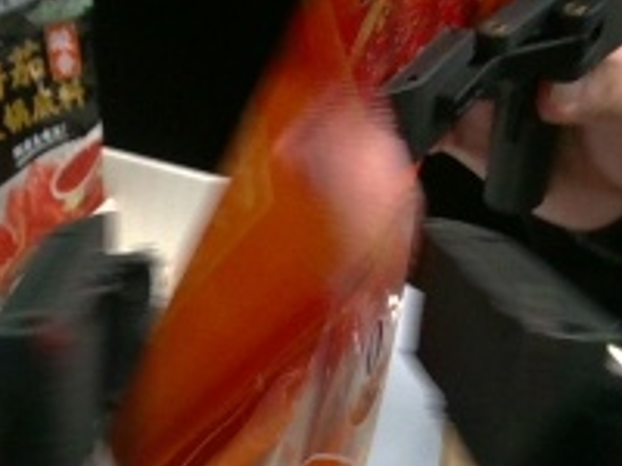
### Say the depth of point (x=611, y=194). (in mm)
294 millimetres

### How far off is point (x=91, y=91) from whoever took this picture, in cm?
40.7 centimetres

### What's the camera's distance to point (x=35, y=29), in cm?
35.7 centimetres

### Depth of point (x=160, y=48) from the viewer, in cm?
78.8 centimetres

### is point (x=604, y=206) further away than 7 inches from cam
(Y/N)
Y

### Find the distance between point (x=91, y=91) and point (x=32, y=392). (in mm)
368 millimetres

